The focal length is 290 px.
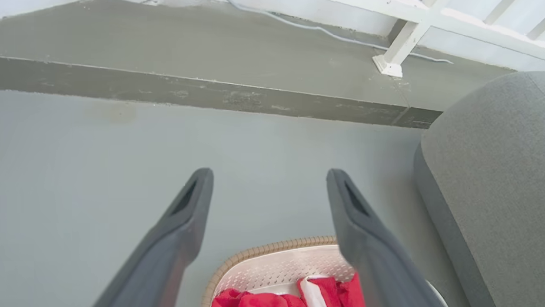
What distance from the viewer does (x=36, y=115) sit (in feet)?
1.585

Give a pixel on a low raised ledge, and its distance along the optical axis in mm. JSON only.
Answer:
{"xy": [178, 85], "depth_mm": 560}

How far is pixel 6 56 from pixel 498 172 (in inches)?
32.22

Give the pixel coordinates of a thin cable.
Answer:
(258, 11)

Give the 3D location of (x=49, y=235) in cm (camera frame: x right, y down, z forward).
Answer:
(-31.7, 11.7, 38.2)

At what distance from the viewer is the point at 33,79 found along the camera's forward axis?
0.488 meters

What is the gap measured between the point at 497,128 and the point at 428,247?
0.260 m

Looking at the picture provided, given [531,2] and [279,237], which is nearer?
[279,237]

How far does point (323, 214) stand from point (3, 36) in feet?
2.175

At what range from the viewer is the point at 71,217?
40.6 cm

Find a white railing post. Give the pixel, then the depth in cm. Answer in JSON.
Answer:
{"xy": [395, 56], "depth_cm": 77.1}

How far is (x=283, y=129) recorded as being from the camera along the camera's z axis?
0.655 metres

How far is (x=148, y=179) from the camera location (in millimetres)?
482

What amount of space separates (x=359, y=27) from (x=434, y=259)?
27.37 inches

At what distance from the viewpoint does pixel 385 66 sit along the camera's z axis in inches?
31.12

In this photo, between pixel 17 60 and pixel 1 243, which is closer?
pixel 1 243

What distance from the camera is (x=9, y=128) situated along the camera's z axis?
45.3 centimetres

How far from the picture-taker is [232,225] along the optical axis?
0.480 m

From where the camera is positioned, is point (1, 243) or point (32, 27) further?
point (32, 27)

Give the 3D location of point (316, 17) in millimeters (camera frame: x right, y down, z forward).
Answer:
(130, -404, 867)
